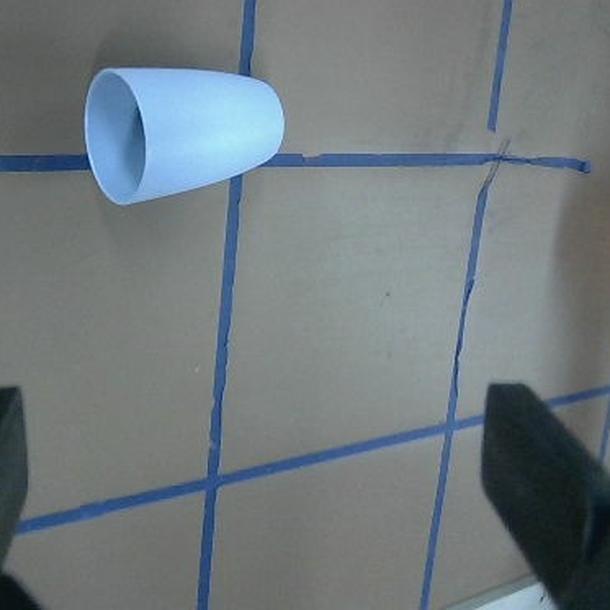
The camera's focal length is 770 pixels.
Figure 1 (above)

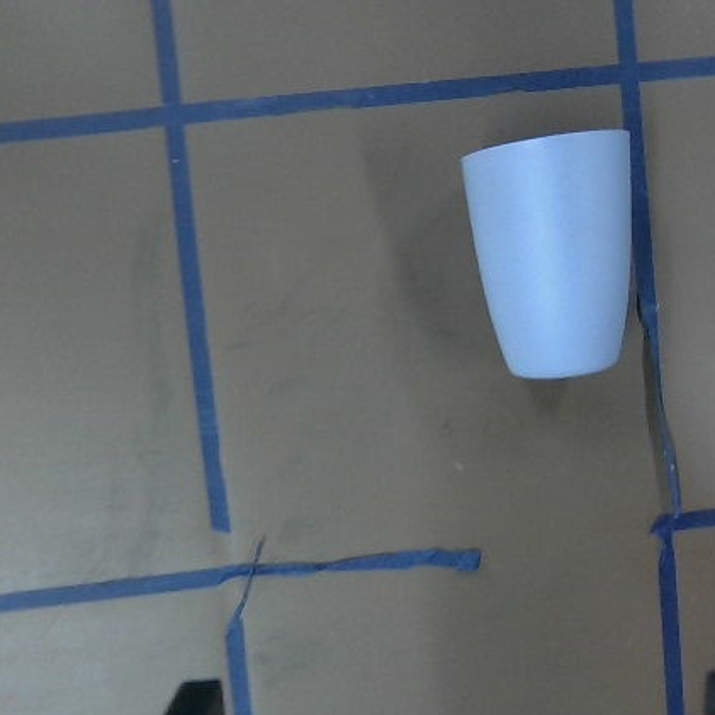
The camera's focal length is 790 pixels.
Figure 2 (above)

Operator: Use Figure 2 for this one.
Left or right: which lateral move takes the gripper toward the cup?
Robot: right
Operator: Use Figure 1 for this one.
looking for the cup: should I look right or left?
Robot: left
